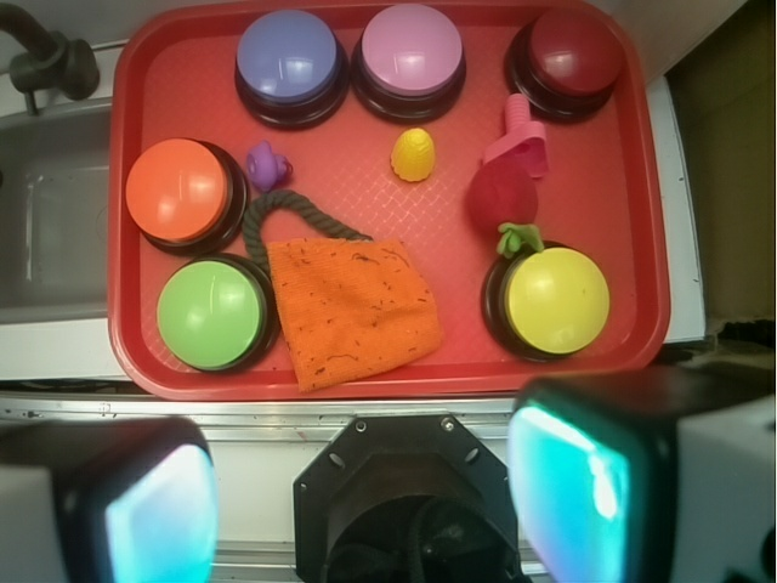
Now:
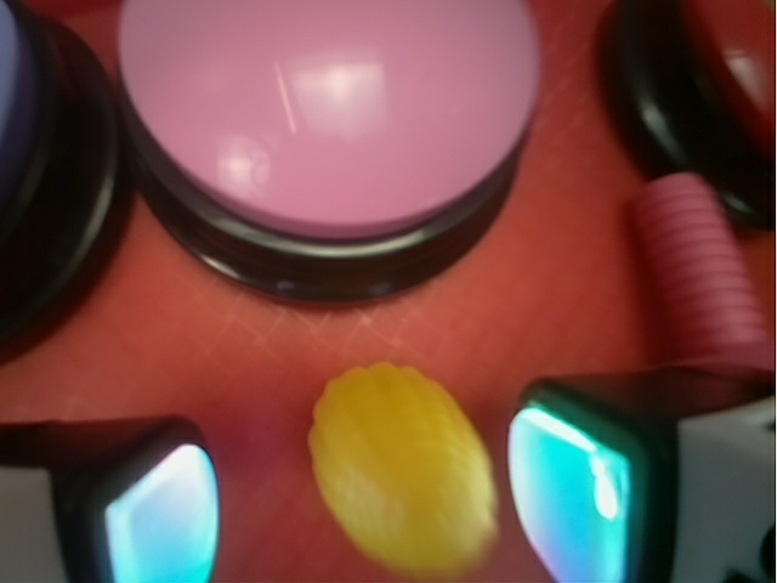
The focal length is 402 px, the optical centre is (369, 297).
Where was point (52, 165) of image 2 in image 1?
[340, 73]
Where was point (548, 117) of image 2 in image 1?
[481, 76]
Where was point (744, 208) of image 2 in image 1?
[548, 108]
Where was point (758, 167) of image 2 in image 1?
[546, 91]
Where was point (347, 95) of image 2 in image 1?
[412, 63]
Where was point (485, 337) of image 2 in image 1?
[447, 140]
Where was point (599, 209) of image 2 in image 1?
[494, 107]
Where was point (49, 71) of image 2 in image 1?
[340, 50]
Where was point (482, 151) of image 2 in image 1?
[441, 77]
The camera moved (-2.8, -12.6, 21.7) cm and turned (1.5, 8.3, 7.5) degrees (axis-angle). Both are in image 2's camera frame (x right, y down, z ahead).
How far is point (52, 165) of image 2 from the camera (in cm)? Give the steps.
In image 1: (340, 73)
Lens distortion: too large to triangulate
Estimated depth ≈ 6.5 cm
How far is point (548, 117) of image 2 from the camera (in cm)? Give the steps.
In image 1: (481, 76)
Lens distortion: small
Without the rotation = (481, 76) rotated by (-1.5, -8.3, -7.5) degrees = (392, 86)
Shift in x = 392 - 548 = -156 px
Pixels from centre = 392 - 369 = 23 px
Depth = (focal length · move right - pixels from centre · move ahead) / shift = (402 · (-2.8) - 23 · 21.7) / (-156) = (-1125.6 - 499.1) / (-156) = -1624.7 / (-156) = 10.4 cm
